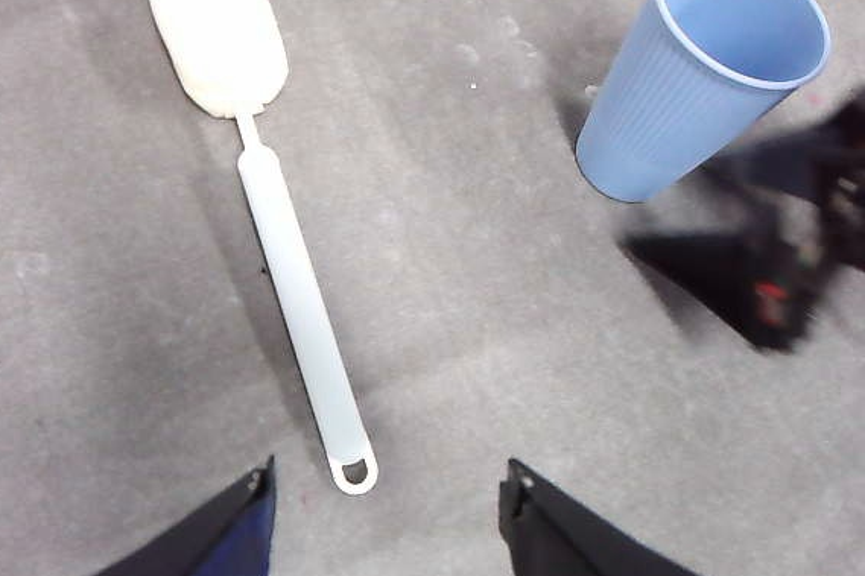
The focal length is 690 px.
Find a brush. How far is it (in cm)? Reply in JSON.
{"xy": [291, 269], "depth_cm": 30.8}
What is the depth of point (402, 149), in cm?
37.0
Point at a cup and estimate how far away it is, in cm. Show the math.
Pixel: (698, 85)
Edge pixels: (640, 11), (736, 136)
Size in the image = √((736 - 640)² + (136 - 11)²) = 158 px
Physical size ≈ 6.9 cm
Distance from the camera = focal length × physical size / size in the image = 690 × 6.9 / 158 = 30.1 cm
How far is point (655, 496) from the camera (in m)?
0.322
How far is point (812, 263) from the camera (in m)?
0.346
